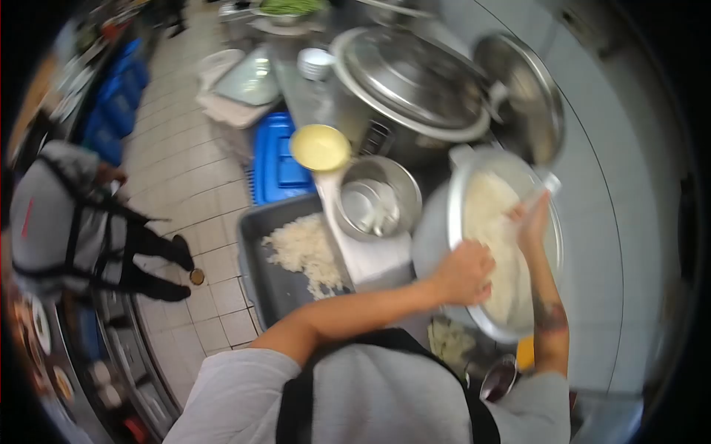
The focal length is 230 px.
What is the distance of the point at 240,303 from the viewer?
4.077 feet

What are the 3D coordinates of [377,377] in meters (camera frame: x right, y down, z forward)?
(0.033, 0.156, 0.206)

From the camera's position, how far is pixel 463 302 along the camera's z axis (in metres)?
0.319

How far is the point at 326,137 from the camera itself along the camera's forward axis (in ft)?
1.886

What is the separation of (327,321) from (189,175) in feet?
5.859

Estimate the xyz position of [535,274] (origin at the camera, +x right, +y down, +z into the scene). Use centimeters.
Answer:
(33.2, 7.6, 29.4)

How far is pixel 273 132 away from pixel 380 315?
2.948 feet

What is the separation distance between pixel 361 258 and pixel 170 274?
1347 millimetres

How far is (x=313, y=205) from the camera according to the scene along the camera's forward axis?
2.530 feet

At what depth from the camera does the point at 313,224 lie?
2.566 feet

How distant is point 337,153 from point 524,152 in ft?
1.736

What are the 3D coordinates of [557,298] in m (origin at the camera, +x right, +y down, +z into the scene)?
(0.373, 0.120, 0.258)

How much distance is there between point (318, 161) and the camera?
0.573m

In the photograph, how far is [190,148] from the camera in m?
1.472

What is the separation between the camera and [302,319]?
277 millimetres

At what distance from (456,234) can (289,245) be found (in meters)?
0.571

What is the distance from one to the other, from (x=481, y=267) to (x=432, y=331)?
353 millimetres

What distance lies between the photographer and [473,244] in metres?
0.335
